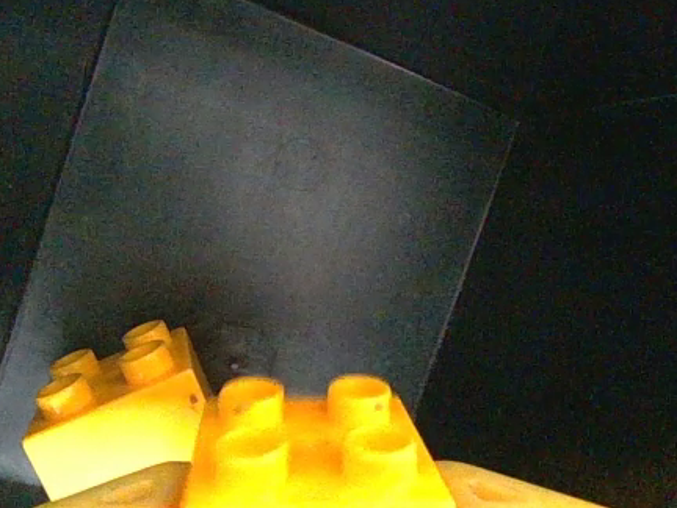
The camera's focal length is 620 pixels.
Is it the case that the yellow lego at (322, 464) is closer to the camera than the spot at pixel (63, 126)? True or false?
True.

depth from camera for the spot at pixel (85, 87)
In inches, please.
~4.9 in.

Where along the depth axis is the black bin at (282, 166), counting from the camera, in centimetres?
~14.0 cm.

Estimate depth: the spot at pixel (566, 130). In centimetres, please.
~13.8 cm.

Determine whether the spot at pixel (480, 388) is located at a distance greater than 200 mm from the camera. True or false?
False.

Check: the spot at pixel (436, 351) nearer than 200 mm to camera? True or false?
True.

